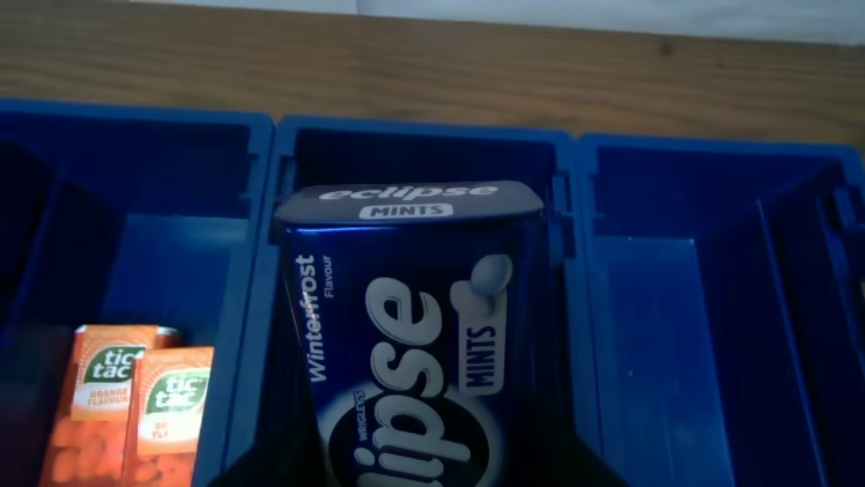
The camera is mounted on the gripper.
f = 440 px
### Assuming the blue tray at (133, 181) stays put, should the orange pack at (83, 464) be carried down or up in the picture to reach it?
up

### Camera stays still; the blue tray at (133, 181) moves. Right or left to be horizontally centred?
right

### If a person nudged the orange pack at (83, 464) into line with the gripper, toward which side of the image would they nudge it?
right

